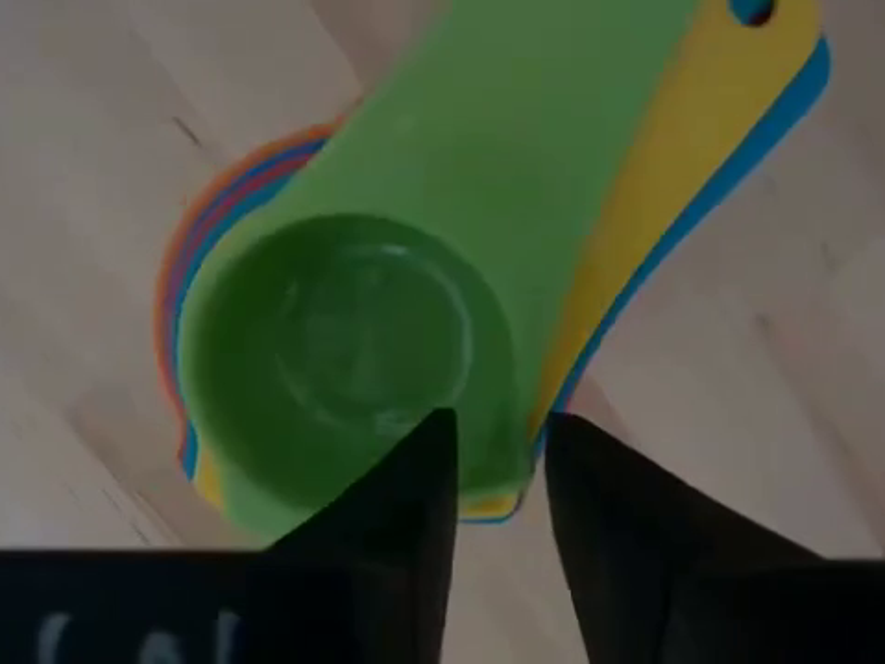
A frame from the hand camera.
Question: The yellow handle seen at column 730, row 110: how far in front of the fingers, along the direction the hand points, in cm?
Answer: 1.0 cm

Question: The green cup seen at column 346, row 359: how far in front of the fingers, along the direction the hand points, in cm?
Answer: 2.7 cm

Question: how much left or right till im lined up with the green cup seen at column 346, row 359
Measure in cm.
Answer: 3.5 cm to the left

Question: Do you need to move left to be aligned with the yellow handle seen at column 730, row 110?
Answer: no

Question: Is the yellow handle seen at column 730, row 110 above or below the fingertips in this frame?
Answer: above

